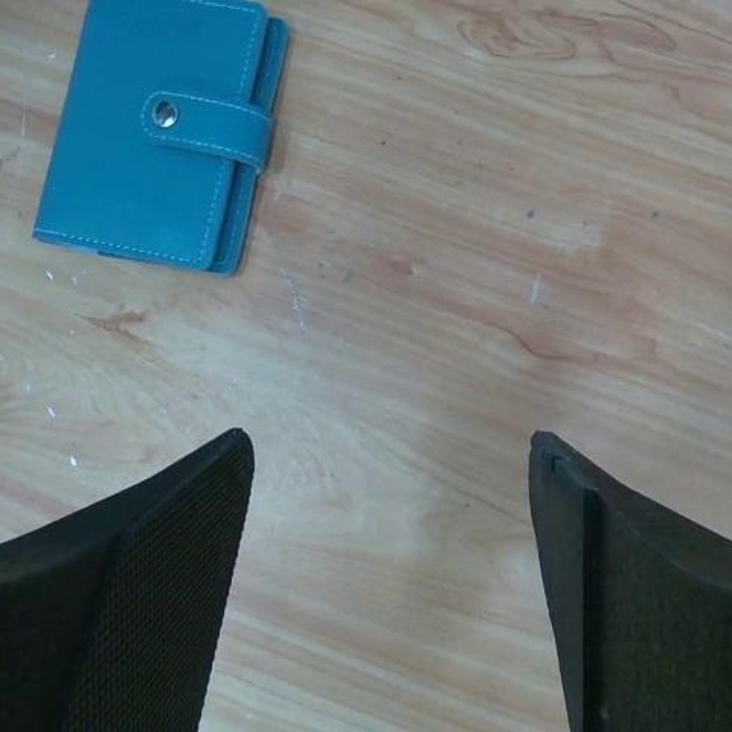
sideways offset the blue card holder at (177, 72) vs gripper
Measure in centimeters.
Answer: 8.4 centimeters to the left.
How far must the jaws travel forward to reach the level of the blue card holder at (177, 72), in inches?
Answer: Around 6.3 inches forward.
